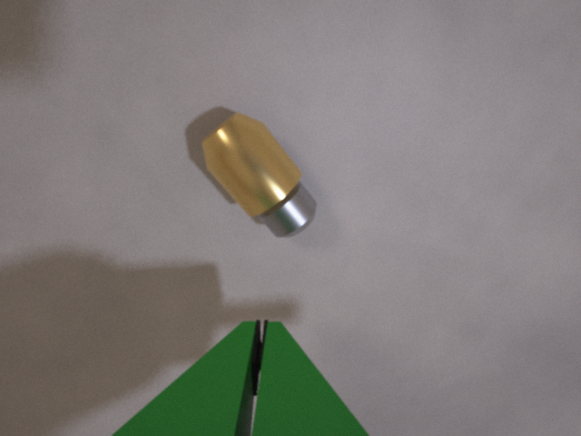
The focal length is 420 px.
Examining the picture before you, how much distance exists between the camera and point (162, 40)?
0.13 meters

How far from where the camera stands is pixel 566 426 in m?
0.21

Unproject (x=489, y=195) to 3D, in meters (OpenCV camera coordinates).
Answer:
(0.076, -0.008, 0.161)

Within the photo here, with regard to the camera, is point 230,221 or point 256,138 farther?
point 230,221

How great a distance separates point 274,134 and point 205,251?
4.8 cm

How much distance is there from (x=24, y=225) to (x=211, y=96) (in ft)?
0.24

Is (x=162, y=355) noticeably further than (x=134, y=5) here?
Yes

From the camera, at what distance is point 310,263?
6.25 inches

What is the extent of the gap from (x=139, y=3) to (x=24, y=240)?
0.09 meters

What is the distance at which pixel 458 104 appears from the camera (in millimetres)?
148

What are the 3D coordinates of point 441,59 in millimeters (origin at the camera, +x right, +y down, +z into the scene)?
(51, -53, 143)

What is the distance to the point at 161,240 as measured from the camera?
14.7 centimetres

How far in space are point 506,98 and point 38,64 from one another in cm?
15.3

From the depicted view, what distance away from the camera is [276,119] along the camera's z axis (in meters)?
0.14

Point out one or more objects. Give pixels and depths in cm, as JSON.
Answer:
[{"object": "plug", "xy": [259, 174], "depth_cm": 12.3}]

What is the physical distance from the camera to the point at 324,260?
15.9 centimetres

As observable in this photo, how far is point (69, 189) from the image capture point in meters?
0.14

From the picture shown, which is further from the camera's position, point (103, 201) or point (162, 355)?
point (162, 355)
